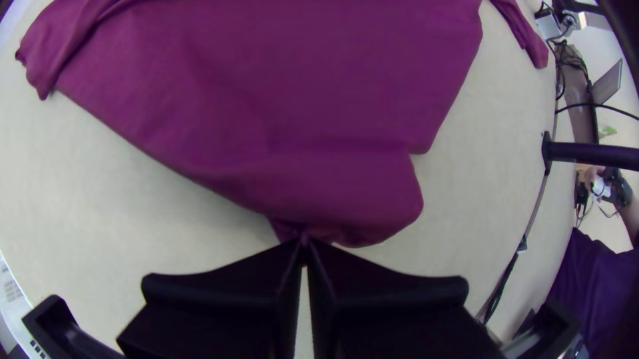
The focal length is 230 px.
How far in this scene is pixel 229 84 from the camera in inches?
4.49

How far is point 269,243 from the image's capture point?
0.422 ft

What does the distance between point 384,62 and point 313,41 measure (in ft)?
0.16

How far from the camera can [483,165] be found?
0.15 metres

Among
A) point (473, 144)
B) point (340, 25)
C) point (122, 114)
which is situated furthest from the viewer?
point (473, 144)

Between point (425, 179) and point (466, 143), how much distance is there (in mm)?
55

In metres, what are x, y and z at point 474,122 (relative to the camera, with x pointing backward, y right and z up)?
(-0.149, 0.144, 0.052)

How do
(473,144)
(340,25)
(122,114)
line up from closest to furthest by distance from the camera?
(122,114)
(340,25)
(473,144)

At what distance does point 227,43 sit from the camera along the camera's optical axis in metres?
0.11

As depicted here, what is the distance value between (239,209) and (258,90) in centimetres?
6.7

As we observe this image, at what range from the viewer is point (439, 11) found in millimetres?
130

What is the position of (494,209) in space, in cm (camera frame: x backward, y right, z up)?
(-16.4, 18.3, -2.4)

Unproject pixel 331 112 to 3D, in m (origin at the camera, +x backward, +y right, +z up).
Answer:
(-0.126, 0.016, 0.041)

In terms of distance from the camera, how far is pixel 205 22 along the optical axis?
105 mm

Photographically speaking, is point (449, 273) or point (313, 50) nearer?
point (313, 50)

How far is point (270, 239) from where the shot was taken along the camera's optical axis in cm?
12.8

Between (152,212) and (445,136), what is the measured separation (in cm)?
20.4

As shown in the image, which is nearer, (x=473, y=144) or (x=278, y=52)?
(x=278, y=52)

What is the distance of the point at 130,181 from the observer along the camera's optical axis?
4.32 inches

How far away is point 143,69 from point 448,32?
228 mm

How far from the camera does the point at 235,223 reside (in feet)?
0.41

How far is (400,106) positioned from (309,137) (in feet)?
0.21
